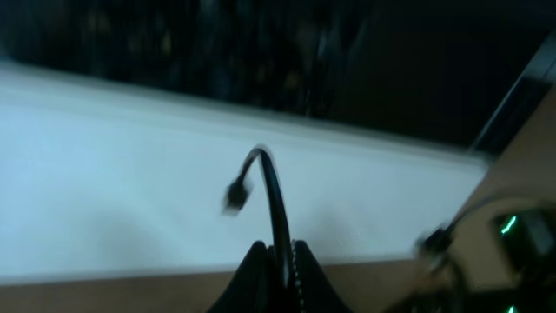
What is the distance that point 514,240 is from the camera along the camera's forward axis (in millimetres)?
292

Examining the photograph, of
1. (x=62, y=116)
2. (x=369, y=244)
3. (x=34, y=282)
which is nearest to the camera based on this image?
(x=62, y=116)

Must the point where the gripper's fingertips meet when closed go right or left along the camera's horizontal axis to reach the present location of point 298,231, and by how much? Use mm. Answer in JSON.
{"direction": "right", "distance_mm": 46}

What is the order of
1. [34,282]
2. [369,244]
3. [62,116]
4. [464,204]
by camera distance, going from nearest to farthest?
[62,116] < [34,282] < [369,244] < [464,204]

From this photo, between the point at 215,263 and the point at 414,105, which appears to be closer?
the point at 215,263

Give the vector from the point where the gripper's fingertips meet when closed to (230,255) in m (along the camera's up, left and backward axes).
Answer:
(-0.196, 0.114, -0.562)

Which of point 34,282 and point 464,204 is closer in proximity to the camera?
point 34,282

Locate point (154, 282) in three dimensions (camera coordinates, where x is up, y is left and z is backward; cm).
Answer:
(-26.1, 26.2, -58.3)

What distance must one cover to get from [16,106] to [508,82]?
1.097 meters

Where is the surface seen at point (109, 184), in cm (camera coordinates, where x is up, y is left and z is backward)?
(-4.7, 28.4, -46.6)

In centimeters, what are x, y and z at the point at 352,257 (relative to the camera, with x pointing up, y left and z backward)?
(-30.2, -21.6, -84.2)

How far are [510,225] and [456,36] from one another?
54.8 centimetres

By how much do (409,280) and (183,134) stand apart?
31.11 inches

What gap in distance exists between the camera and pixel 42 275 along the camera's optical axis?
0.518 meters

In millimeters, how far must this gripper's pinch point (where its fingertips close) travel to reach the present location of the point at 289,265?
16

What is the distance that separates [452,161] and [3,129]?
932 millimetres

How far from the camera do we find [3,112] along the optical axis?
0.366 m

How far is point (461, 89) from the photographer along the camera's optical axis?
2.501 feet

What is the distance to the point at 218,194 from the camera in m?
0.551

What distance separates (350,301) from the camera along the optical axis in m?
0.709

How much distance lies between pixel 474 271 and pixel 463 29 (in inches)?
27.01

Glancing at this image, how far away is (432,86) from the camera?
0.728 m

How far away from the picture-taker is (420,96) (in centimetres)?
73.3

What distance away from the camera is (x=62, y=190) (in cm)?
44.5

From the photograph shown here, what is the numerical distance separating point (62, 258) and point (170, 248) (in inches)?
7.34

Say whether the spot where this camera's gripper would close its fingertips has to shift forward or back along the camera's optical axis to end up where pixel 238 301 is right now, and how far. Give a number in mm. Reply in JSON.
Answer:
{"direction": "back", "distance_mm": 37}

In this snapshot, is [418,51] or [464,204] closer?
[418,51]
